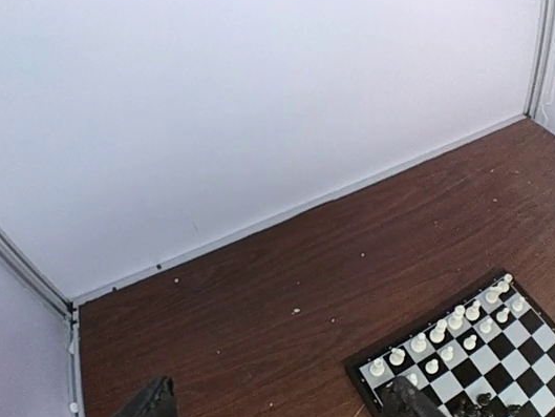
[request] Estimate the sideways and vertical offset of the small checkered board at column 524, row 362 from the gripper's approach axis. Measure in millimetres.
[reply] Move the gripper 313 millimetres to the right and 231 millimetres down.
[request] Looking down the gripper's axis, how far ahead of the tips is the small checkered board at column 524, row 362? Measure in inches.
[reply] Looks like 7.1 inches.
